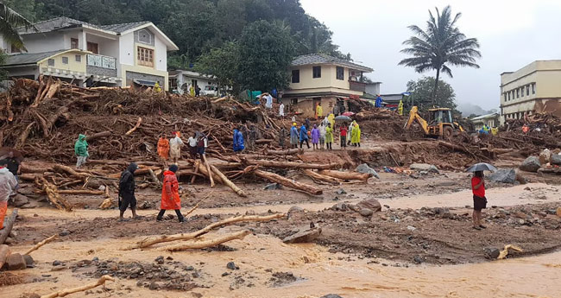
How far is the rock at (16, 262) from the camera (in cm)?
713.7
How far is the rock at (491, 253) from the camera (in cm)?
888.3
